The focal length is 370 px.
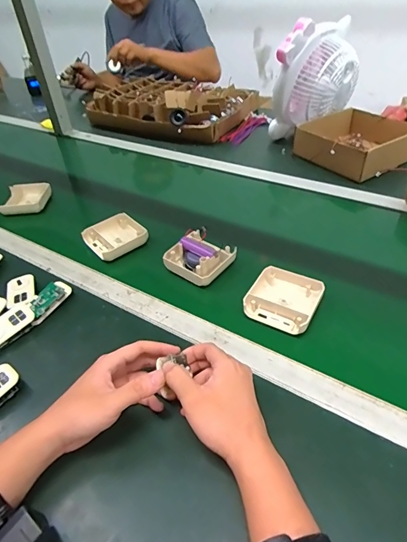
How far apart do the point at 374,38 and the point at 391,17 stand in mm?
106

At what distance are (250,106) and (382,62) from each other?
1.341 m

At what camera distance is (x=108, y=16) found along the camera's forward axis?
1406 millimetres

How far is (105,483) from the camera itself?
38.0 centimetres

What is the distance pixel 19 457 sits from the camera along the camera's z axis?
348 mm

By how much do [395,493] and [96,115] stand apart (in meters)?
1.152

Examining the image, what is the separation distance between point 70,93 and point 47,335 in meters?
1.324

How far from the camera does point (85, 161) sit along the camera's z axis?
1232 mm

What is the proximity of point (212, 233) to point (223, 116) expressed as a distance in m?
0.501

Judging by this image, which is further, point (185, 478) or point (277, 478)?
point (185, 478)

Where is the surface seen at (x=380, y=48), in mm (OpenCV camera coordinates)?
(924, -1164, 1930)

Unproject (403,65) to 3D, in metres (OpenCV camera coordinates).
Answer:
(1.051, -1.078, 1.938)

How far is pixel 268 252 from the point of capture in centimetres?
60.6

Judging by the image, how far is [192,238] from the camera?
618 mm

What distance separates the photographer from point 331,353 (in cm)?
57.4

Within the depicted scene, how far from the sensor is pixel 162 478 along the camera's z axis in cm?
38.1

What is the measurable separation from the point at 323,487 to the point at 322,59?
3.050ft

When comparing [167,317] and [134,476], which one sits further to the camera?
[167,317]

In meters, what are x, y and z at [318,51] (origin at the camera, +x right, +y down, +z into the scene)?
(0.278, -0.533, 0.894)

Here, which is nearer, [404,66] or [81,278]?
[81,278]

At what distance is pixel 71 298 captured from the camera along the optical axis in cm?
57.5

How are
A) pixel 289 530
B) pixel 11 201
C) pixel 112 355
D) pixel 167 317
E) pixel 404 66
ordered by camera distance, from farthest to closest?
pixel 404 66 > pixel 11 201 > pixel 167 317 > pixel 112 355 > pixel 289 530

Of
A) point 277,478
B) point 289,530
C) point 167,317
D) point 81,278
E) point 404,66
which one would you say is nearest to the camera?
point 289,530
